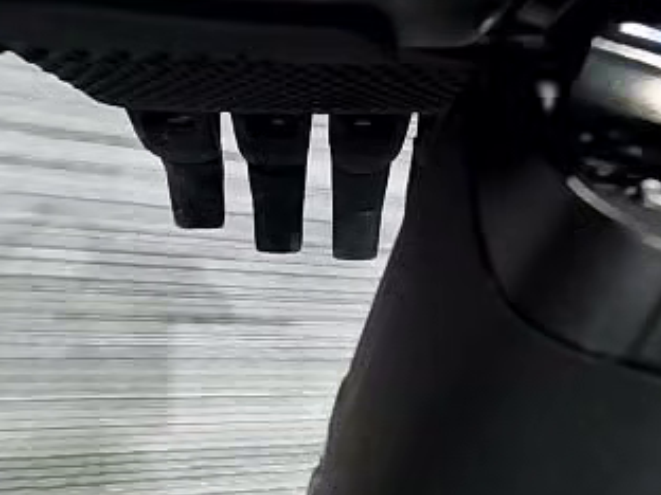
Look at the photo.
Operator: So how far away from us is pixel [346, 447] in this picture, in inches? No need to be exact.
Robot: Roughly 3 in.
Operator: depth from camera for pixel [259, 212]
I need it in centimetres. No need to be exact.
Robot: Roughly 17 cm.
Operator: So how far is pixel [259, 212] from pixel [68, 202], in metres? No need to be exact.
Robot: Roughly 0.42 m.
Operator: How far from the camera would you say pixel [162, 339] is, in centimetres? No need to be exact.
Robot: Roughly 56 cm.
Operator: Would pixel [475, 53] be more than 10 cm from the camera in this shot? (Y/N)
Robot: N.
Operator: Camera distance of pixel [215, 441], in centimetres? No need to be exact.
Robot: Roughly 56 cm.
